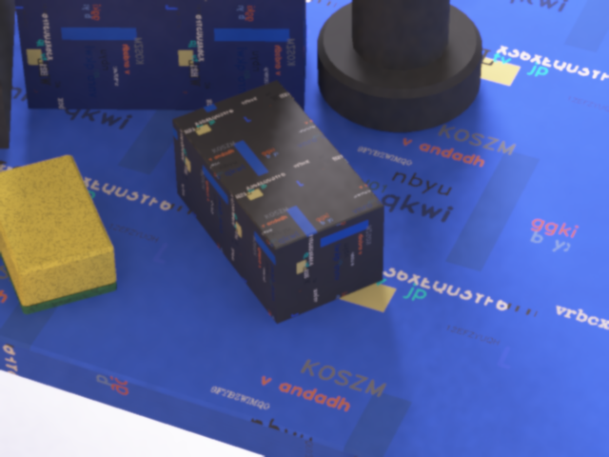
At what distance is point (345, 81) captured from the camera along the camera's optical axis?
1.41 m

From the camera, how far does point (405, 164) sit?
1400 millimetres

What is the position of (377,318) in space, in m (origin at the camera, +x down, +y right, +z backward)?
(0.051, 0.041, -1.308)

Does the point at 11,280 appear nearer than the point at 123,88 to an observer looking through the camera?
Yes

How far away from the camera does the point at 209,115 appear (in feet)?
4.40

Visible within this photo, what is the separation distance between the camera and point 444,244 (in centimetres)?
135.0

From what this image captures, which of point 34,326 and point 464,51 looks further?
point 464,51

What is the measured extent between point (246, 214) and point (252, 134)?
65 mm

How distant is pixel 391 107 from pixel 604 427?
25.9 centimetres

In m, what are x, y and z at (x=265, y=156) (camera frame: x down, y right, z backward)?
(-0.041, -0.022, -1.316)

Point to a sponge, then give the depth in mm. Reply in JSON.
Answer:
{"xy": [52, 236], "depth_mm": 1308}

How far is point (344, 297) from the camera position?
132.0cm

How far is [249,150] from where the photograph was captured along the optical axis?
1320mm

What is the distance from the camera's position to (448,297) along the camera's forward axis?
1.32 meters

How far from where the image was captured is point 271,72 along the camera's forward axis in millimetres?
1413

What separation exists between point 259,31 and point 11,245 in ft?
0.68

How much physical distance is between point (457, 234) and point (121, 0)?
242 millimetres
